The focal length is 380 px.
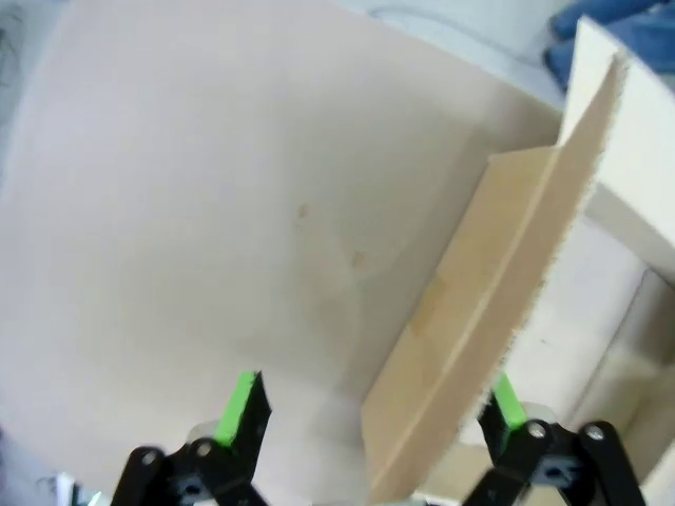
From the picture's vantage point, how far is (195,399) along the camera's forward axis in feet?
1.050

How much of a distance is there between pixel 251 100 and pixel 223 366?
22.2 centimetres

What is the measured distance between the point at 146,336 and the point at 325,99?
0.252 meters

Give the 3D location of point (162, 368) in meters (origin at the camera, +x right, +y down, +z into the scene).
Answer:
(-0.159, 0.100, 0.313)

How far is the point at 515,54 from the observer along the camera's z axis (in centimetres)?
102.6

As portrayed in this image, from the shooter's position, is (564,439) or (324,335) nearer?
(564,439)

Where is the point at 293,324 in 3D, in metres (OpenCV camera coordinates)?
(-0.036, 0.053, 0.309)

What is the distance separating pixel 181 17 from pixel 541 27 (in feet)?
4.112

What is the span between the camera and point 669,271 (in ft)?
0.892

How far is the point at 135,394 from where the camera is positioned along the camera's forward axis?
318 mm

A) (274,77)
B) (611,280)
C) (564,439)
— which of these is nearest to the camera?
(564,439)

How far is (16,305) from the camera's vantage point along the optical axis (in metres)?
0.298

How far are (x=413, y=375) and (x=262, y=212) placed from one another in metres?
0.165

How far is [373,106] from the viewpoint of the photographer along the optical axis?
0.278 m

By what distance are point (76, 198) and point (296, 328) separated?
229mm

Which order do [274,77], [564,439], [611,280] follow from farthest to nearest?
[611,280] → [274,77] → [564,439]

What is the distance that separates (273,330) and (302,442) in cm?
11.8

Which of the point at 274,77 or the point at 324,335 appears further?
the point at 324,335

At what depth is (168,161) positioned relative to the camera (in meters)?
0.281

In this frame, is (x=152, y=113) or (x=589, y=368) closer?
(x=152, y=113)

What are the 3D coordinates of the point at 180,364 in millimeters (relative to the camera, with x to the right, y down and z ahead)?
(-140, 94, 313)

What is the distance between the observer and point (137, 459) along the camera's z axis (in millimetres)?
87

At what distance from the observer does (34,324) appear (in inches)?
11.91
